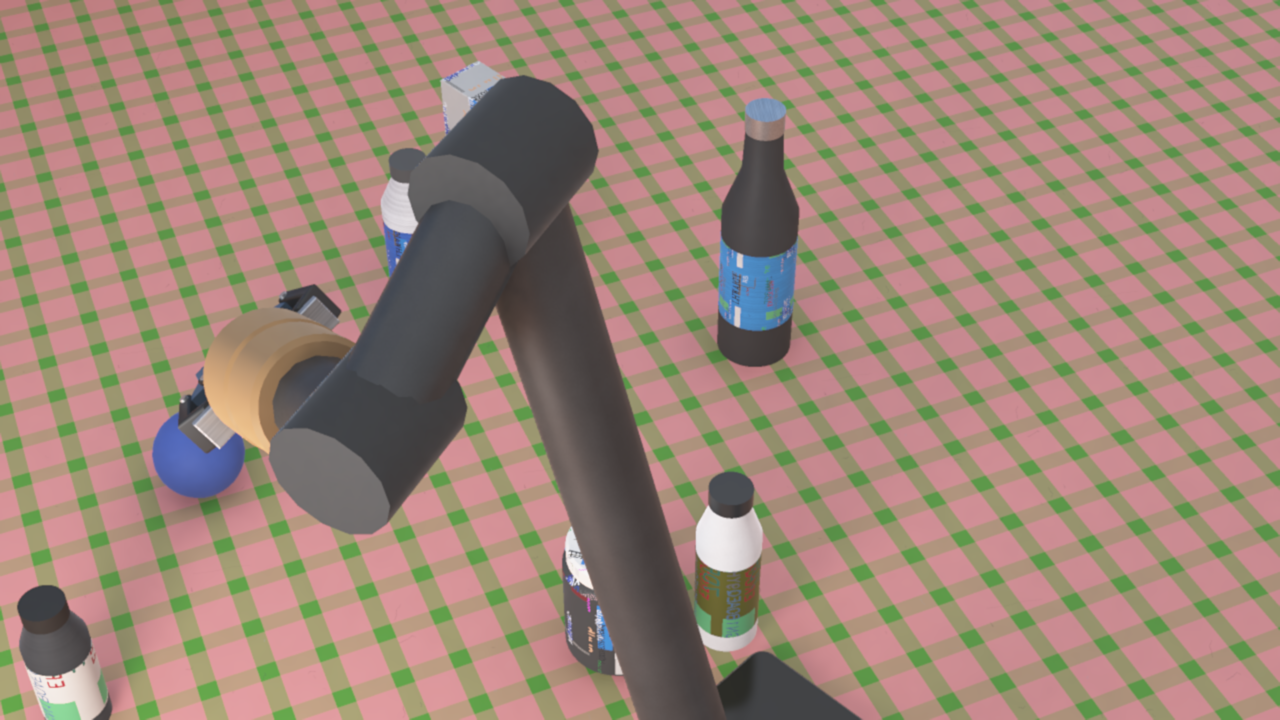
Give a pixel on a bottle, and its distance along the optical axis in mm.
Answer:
[728, 564], 1235 mm

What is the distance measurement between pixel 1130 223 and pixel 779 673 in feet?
1.97

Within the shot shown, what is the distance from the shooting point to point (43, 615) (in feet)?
3.85

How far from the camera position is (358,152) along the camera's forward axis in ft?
5.65

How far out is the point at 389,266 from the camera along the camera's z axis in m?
1.55

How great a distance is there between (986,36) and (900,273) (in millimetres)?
383

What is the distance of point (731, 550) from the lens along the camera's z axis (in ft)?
4.03

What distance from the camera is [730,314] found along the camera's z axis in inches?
58.31

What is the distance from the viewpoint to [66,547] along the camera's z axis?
1.37 metres

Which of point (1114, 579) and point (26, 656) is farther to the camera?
point (1114, 579)

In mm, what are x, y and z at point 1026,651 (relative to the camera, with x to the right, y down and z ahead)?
(268, 202, 1297)

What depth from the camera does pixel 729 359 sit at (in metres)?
1.51

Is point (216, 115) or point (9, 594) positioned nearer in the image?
point (9, 594)

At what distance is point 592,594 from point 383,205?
1.416ft

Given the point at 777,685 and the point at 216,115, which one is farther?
the point at 216,115

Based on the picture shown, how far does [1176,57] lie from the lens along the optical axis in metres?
1.83

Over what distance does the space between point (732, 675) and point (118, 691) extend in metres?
0.42

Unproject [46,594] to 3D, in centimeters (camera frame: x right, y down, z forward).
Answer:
(-37.7, 14.9, 118.8)
